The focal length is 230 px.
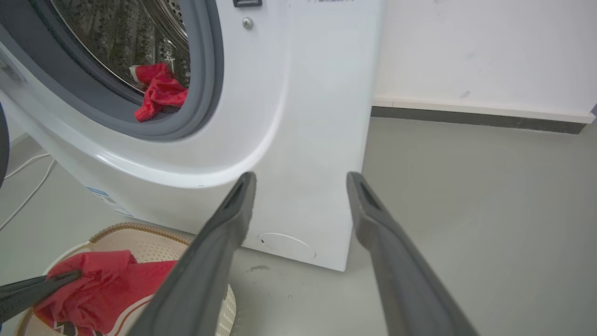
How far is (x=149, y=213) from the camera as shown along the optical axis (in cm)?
52.5

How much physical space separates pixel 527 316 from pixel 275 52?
2.015 feet

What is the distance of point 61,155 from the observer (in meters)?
0.433

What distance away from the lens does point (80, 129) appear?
14.90 inches

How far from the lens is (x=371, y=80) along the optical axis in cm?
17.1

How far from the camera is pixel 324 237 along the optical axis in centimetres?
37.1

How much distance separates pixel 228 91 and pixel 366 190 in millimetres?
197

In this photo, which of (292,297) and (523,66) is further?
(523,66)

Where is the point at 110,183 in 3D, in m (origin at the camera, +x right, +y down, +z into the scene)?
(-0.384, 0.038, 0.460)

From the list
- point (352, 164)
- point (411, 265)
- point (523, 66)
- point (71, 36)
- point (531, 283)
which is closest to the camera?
point (411, 265)

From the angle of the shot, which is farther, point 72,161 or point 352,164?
point 72,161

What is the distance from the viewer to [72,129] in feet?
1.261

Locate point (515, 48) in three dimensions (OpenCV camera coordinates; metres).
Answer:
(0.593, -0.316, 0.589)

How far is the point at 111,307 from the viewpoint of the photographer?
0.948 feet

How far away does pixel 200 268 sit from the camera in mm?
66

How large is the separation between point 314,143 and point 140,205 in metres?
0.470

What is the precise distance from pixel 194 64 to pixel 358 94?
161mm

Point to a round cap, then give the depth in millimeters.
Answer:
[287,245], 433 millimeters
